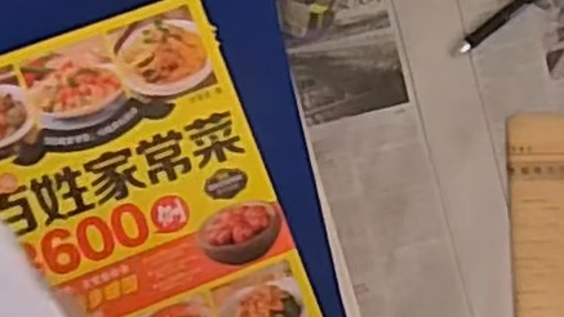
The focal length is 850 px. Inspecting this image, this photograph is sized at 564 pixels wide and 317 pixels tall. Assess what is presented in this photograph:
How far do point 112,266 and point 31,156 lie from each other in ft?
0.26

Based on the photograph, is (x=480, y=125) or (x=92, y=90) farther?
(x=480, y=125)

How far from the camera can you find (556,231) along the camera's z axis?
2.195 feet

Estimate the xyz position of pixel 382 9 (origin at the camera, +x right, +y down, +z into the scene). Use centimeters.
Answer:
(8.2, -12.1, 68.3)

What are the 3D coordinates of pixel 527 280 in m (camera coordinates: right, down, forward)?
(0.201, 0.101, 0.673)

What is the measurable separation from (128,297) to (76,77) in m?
0.13

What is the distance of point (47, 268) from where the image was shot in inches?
20.34

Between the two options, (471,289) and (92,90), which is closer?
(92,90)

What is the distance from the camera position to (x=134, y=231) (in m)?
0.52

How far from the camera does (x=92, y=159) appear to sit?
0.52 metres

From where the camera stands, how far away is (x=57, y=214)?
517 mm

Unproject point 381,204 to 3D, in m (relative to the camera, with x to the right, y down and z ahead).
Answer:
(0.081, 0.037, 0.687)

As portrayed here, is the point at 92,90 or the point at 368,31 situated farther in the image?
the point at 368,31

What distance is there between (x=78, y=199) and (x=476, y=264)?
325mm

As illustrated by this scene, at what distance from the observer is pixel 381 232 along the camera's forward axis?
684 mm

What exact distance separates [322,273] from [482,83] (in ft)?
0.79

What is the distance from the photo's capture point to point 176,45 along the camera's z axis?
0.52m

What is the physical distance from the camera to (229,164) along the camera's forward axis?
1.700 feet

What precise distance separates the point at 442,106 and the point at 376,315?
178 millimetres

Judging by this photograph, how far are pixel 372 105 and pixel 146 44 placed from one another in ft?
0.75

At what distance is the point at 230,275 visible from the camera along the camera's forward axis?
0.52 meters
